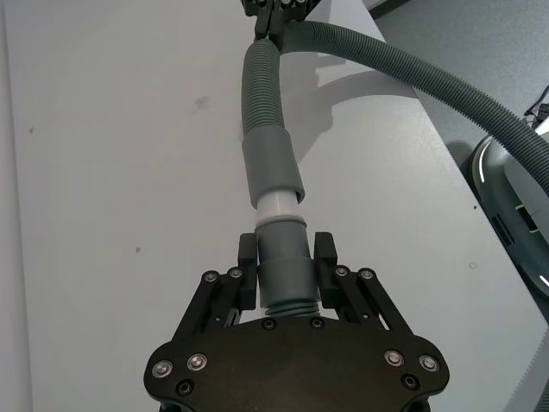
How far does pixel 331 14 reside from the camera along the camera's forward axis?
37.4cm

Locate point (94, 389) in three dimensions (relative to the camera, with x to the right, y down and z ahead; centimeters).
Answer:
(-15.9, 16.2, 29.6)

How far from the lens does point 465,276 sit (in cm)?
26.4

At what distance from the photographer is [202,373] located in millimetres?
86

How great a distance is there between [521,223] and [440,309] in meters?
0.661

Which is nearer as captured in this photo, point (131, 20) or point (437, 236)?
point (437, 236)

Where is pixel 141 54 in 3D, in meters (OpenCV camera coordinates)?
(-0.172, -0.197, 0.439)

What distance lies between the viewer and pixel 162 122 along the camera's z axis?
0.397 meters

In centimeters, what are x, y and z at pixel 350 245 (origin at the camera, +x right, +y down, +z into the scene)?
(6.6, 3.4, 29.3)

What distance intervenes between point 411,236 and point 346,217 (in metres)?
0.056

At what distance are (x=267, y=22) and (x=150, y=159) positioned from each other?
0.219 metres

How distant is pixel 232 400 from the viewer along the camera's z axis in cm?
7.9

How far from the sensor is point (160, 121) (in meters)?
0.398

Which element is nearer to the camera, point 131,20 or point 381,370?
point 381,370

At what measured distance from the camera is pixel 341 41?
250mm

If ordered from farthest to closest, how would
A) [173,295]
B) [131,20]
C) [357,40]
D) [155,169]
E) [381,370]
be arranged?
[131,20] → [155,169] → [173,295] → [357,40] → [381,370]

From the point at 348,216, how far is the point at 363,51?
0.442 ft

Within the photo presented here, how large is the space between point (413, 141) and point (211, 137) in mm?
205

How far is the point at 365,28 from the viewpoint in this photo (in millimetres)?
356

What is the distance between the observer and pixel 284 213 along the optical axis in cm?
15.0

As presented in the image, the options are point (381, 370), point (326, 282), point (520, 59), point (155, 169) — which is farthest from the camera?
point (520, 59)

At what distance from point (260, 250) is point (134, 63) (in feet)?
1.296

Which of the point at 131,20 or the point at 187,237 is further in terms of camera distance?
the point at 131,20
